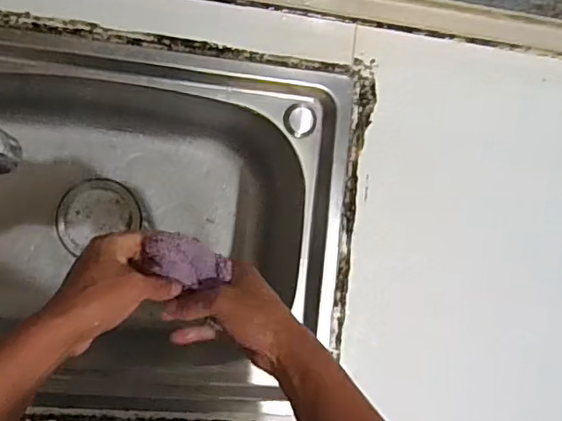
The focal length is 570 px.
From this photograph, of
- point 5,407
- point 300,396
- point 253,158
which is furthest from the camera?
point 253,158

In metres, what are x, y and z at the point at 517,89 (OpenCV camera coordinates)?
(0.292, -0.153, 0.760)

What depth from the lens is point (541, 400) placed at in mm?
835

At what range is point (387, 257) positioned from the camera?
923mm

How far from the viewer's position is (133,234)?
0.494 metres

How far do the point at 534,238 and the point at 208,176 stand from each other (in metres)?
0.456

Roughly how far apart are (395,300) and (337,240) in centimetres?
33.4

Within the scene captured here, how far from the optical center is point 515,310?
853 millimetres

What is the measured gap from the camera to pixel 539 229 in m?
0.825

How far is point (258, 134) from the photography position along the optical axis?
70.1 centimetres

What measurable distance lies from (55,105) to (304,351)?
1.345 ft

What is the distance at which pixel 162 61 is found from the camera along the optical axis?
576 millimetres

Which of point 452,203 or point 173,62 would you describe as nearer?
point 173,62

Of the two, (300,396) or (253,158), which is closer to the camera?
(300,396)

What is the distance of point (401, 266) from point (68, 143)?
536mm

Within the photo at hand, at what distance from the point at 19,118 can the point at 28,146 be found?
0.040m

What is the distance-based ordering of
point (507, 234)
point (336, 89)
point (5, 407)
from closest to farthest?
point (5, 407) < point (336, 89) < point (507, 234)

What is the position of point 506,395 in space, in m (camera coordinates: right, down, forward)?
(0.315, 0.263, 0.863)

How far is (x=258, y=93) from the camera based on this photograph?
24.57 inches

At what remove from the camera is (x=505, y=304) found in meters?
0.859

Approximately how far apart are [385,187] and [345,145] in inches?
10.99

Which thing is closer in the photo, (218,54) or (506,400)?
(218,54)

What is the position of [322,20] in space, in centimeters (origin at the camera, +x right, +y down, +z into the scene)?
(4.2, -20.7, 62.7)
